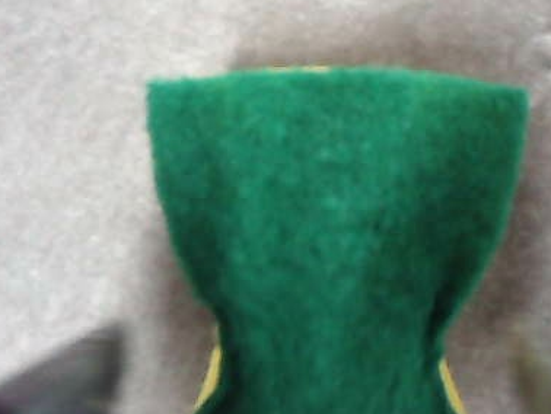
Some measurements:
Can you tell if the surface at (198, 247) is closer to the camera than the surface at (149, 384)?
=> Yes
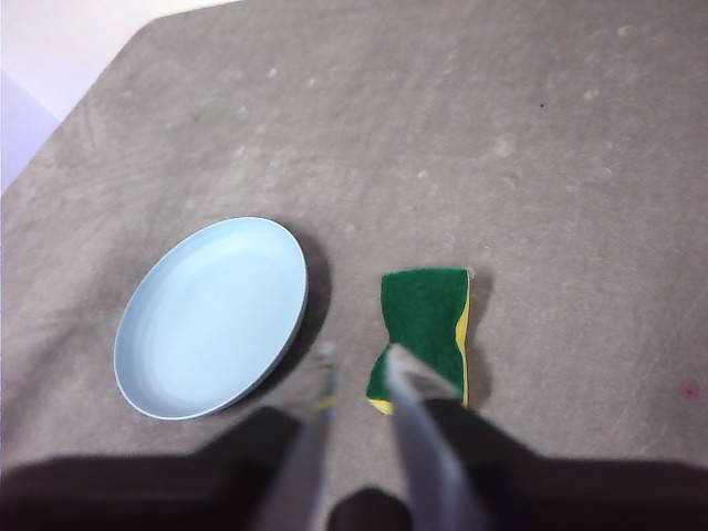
Can you tell if the surface at (185, 231) is closer to the camera than the surface at (175, 449)?
=> No
